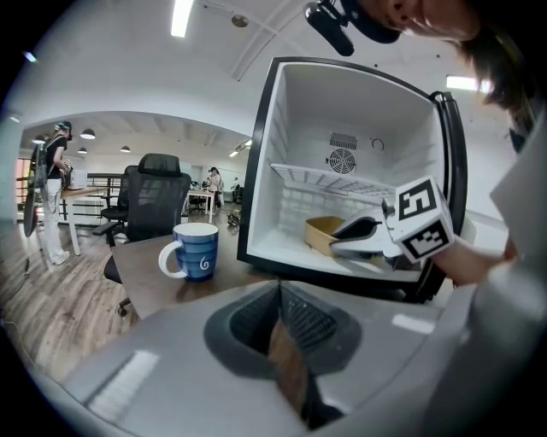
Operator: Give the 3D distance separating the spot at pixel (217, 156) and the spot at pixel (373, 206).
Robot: roughly 190.0 in
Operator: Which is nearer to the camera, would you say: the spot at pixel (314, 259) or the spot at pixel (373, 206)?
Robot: the spot at pixel (314, 259)
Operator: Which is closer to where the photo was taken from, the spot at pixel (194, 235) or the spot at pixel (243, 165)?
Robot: the spot at pixel (194, 235)
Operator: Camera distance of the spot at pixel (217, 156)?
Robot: roughly 158.6 in
